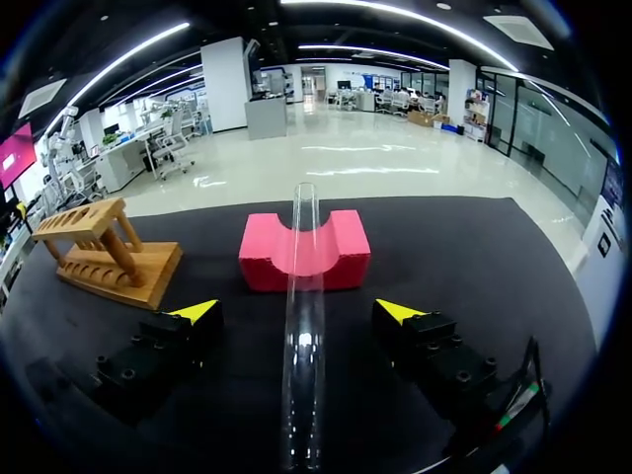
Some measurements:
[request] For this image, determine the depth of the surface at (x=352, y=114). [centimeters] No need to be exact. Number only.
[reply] 496
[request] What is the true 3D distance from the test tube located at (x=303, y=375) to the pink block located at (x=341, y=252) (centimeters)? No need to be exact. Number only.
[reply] 7
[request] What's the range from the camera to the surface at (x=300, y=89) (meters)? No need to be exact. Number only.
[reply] 5.20
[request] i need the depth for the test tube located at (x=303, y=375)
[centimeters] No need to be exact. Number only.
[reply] 8
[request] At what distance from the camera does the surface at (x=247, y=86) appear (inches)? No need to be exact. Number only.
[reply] 151
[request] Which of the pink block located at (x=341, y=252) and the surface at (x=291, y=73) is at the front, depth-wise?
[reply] pink block located at (x=341, y=252)
